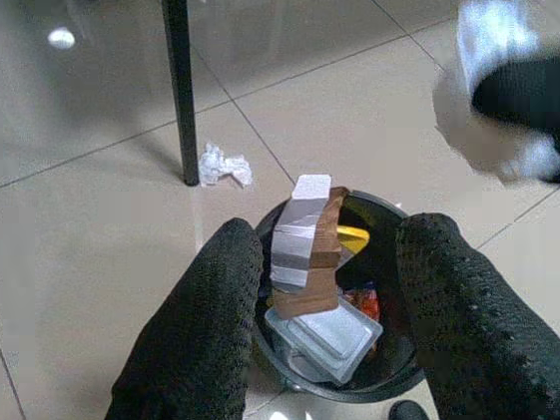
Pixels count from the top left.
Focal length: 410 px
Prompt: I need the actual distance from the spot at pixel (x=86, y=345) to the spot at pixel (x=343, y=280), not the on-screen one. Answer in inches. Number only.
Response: 15.8

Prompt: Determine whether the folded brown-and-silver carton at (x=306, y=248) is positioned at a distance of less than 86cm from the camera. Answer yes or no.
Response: Yes.

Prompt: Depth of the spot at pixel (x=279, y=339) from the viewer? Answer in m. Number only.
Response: 0.582

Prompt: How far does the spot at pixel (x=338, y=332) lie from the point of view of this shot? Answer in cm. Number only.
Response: 57.9

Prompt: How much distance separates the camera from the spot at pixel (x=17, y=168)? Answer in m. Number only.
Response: 0.733

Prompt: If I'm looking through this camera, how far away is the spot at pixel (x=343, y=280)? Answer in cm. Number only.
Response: 63.6

